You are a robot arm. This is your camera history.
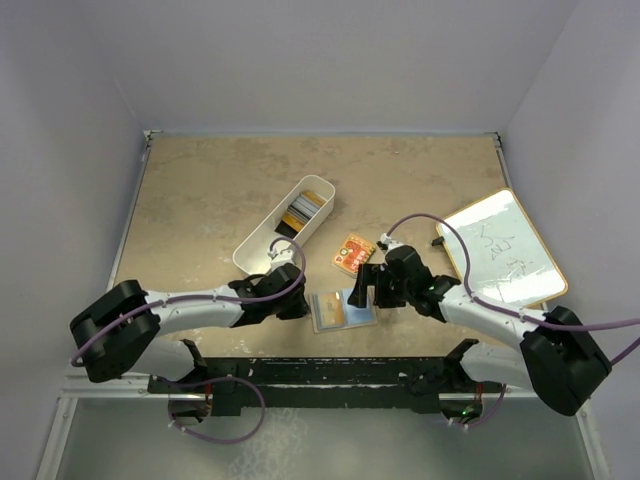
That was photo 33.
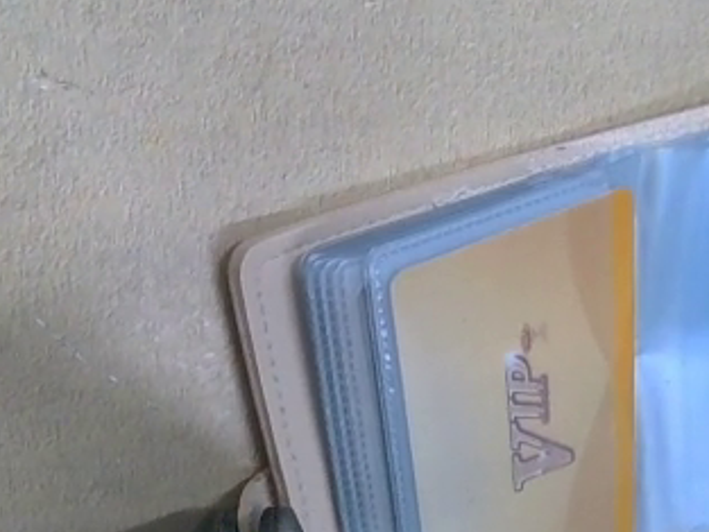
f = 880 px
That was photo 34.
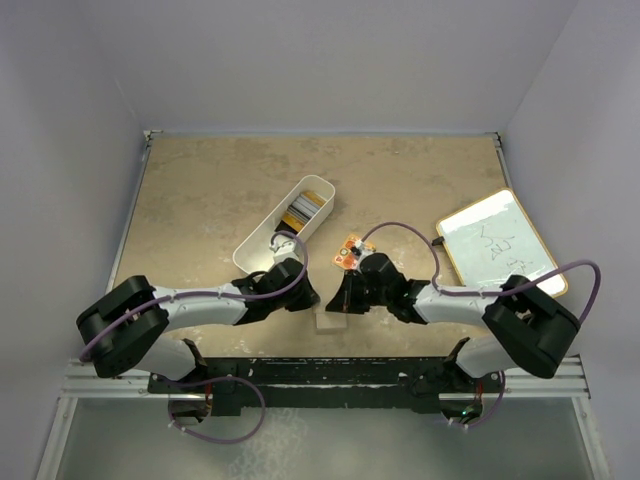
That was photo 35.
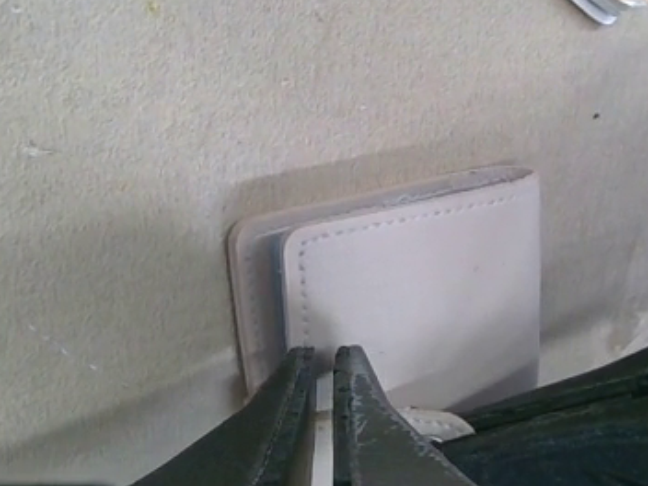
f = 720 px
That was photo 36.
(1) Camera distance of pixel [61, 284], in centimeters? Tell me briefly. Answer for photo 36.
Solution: The distance between the lens and pixel [61, 284] is 13.9 centimeters.
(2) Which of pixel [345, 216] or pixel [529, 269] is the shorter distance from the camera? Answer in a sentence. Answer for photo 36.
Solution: For pixel [345, 216] versus pixel [529, 269], closer to the camera is pixel [345, 216].
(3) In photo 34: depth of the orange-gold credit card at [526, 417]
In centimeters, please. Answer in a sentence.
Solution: The scene depth at the orange-gold credit card at [526, 417] is 16.2 centimeters.
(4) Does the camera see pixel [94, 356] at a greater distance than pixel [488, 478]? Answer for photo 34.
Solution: no
